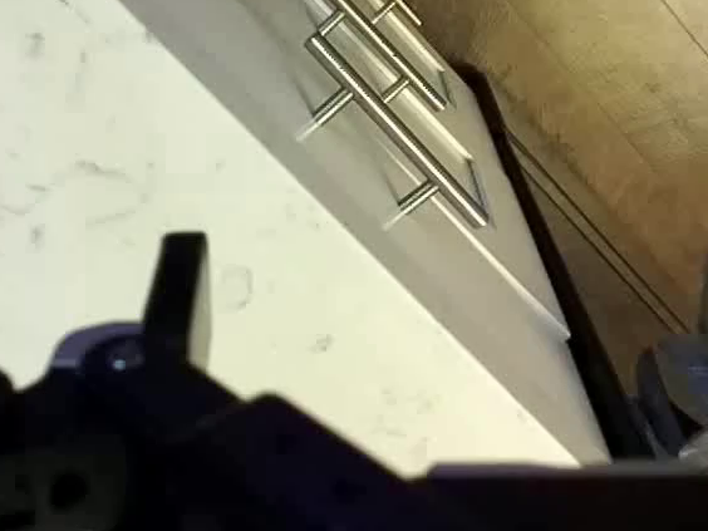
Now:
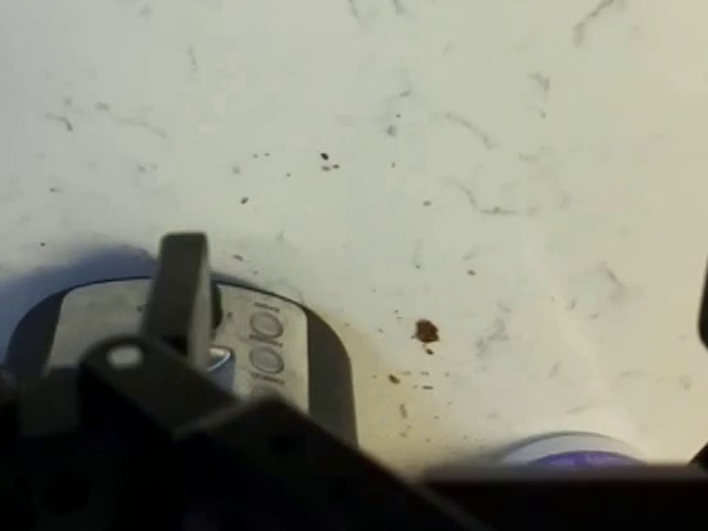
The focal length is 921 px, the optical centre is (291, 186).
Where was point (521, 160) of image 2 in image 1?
out of view
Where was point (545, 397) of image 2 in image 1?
out of view
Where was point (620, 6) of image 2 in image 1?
hidden
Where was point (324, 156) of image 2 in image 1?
hidden
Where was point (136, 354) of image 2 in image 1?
on the gripper
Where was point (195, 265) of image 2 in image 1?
on the gripper
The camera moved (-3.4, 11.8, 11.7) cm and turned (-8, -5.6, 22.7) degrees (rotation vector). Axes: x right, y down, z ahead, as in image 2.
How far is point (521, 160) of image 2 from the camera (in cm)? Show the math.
Match in image 1: out of view, so can't triangulate
Depth ≈ 37.9 cm
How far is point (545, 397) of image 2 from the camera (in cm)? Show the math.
Match in image 1: out of view, so can't triangulate
Depth ≈ 45.1 cm
